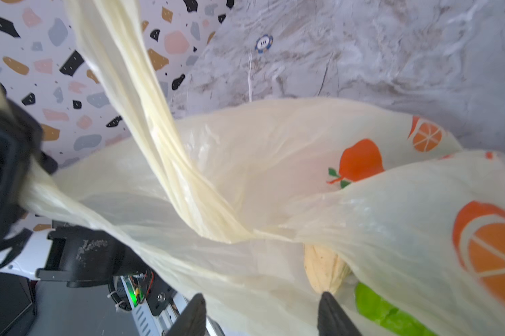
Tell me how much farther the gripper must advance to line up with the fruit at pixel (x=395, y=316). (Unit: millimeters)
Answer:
54 mm
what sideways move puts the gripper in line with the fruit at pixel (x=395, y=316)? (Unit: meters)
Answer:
right 0.111 m
